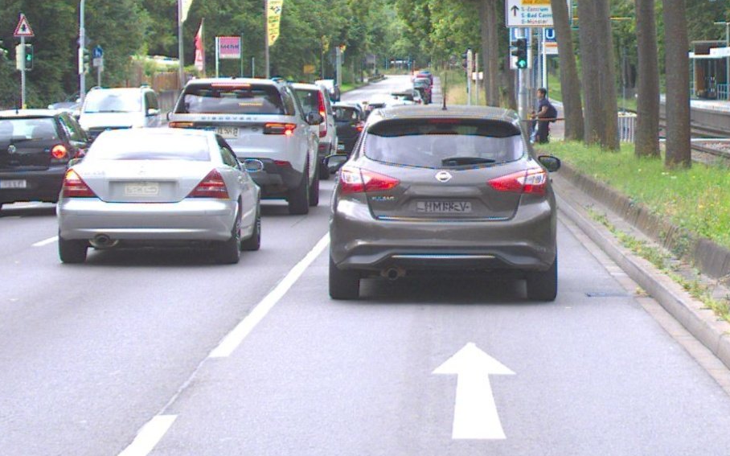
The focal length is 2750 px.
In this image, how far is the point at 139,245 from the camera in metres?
25.7

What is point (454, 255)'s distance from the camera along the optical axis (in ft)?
66.0

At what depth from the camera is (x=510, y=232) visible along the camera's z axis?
2018cm

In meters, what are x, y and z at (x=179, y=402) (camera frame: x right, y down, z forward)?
(-0.96, 0.90, 14.45)

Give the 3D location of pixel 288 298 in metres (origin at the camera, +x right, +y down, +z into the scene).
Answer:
(-0.60, 0.56, 21.83)

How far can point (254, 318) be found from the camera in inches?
787

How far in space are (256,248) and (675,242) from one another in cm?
453

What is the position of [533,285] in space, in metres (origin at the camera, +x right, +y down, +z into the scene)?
(1.28, 0.43, 20.94)

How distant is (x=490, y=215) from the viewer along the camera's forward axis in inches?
796

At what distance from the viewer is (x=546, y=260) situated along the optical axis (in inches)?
796

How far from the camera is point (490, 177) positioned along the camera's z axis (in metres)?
20.2

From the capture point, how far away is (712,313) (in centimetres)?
1896

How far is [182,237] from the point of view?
25.6 meters
